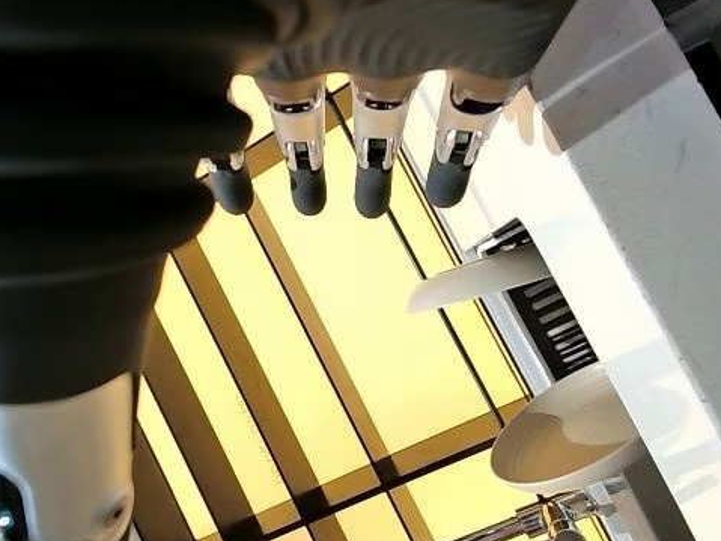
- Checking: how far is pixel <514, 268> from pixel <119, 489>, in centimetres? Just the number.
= 34.4
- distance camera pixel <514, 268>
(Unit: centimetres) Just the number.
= 37.8
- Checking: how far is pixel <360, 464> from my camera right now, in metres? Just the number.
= 0.778
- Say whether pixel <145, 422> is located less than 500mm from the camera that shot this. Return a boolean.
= False
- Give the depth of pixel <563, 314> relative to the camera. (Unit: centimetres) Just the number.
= 55.2
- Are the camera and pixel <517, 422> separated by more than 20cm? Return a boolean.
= True
